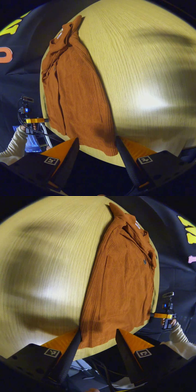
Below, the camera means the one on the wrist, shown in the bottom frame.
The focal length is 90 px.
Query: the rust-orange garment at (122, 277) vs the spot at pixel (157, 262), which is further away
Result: the spot at pixel (157, 262)
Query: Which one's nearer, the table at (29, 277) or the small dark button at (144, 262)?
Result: the table
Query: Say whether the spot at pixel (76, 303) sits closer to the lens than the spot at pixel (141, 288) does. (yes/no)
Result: yes
